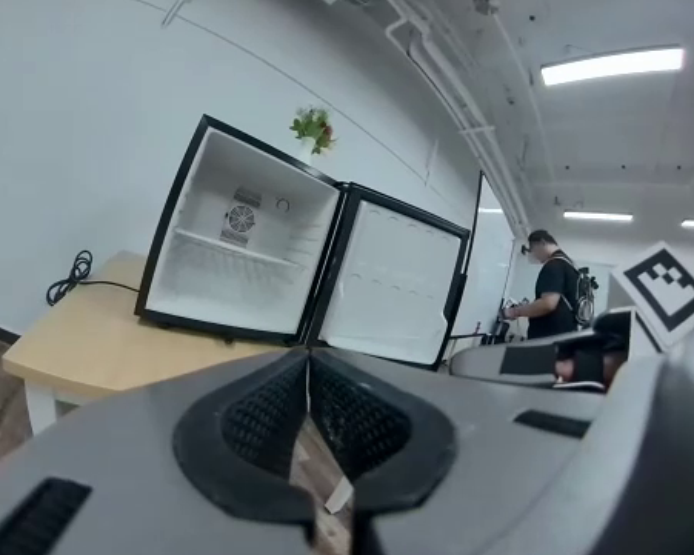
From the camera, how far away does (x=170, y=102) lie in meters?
0.783

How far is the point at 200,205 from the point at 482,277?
1.497 meters

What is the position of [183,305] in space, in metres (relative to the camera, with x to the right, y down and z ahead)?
(-0.393, 0.082, 0.488)

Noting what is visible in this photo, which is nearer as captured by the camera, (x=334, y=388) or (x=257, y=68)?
(x=334, y=388)

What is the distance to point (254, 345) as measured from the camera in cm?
57.0

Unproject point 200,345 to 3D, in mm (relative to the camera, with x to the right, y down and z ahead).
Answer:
(-312, 161, 449)

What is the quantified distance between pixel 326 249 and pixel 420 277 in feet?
0.916

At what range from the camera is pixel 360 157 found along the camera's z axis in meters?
1.726

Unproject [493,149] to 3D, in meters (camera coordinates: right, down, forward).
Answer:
(1.761, -1.387, 2.281)

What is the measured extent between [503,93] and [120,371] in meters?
3.932

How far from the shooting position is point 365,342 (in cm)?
64.5

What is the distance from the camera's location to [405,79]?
193.1cm

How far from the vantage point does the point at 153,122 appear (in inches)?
29.98

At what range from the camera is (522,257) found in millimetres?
4336

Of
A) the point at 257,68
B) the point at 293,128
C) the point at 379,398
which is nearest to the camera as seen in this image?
the point at 379,398

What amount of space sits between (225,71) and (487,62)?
282.6cm

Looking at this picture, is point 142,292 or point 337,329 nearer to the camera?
point 142,292

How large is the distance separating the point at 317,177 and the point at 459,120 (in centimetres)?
233.2

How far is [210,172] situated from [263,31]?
1426 mm

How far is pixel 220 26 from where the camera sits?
785 mm

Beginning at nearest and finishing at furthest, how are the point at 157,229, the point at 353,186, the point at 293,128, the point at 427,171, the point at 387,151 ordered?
the point at 157,229 < the point at 353,186 < the point at 293,128 < the point at 387,151 < the point at 427,171

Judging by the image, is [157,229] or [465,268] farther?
[465,268]

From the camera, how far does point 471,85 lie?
205.2 cm
